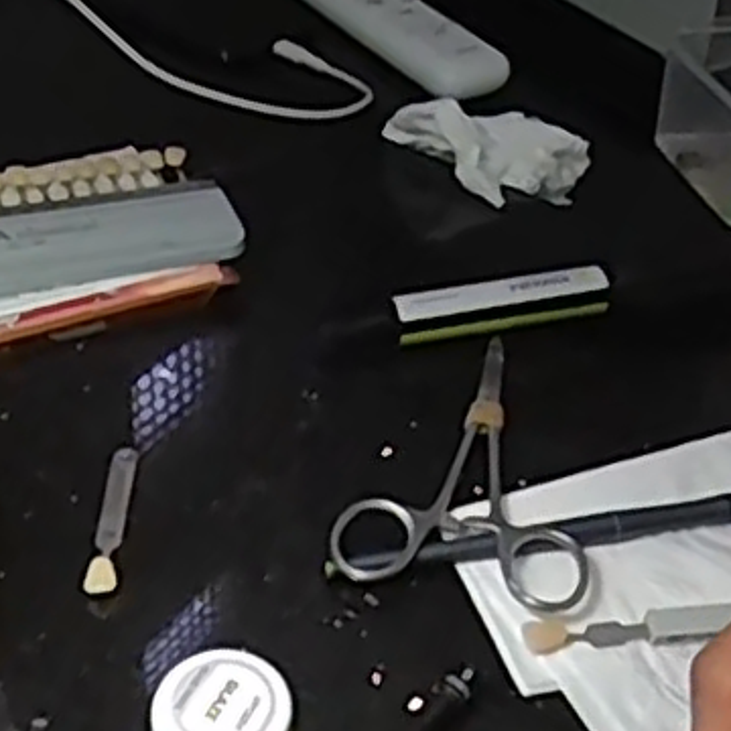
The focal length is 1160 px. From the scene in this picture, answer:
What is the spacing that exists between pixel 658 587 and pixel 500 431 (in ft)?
0.221

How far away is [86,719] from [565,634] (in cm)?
12.4

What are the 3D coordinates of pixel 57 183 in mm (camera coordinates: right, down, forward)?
(-114, -68, 432)

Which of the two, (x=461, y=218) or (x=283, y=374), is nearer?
(x=283, y=374)

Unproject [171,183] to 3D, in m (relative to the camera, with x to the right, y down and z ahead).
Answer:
(-0.073, -0.069, 0.438)

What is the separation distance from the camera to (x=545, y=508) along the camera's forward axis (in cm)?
34.2

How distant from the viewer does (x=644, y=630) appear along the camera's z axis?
31.1cm

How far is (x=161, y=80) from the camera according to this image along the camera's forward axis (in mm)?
485

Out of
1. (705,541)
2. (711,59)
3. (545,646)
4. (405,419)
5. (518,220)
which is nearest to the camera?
(545,646)

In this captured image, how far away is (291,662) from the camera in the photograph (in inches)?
11.88

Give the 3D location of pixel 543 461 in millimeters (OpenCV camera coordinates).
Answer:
(55, 30, 363)

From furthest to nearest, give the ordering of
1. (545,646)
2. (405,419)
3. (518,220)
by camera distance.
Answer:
1. (518,220)
2. (405,419)
3. (545,646)

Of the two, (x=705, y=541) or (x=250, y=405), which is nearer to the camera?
(x=705, y=541)

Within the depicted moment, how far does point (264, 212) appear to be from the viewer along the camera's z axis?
44.0cm

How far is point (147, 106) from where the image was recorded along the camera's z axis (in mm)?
474

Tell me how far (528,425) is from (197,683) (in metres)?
0.143

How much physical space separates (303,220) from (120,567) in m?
0.177

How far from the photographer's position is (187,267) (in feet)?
1.337

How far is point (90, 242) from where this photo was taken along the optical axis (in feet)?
1.331

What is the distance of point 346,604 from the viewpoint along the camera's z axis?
317 millimetres

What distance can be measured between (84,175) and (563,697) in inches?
10.19

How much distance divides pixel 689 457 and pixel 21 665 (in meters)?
0.205

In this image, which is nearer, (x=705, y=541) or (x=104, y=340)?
(x=705, y=541)
